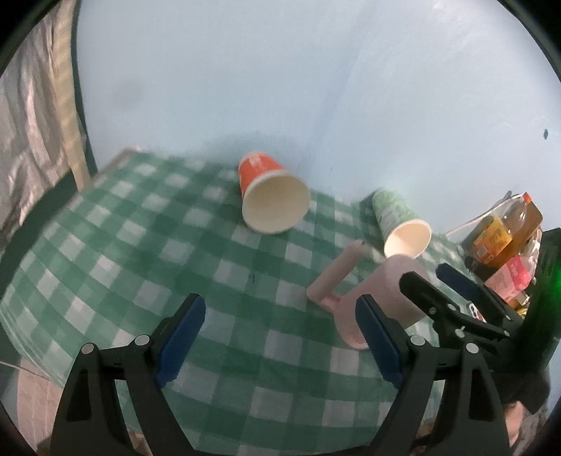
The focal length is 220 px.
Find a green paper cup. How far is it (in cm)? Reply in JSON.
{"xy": [406, 233], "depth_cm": 34.2}
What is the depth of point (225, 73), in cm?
25.3
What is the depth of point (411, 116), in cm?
27.2
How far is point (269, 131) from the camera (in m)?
0.326
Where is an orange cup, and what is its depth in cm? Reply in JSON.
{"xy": [275, 198], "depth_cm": 26.7}
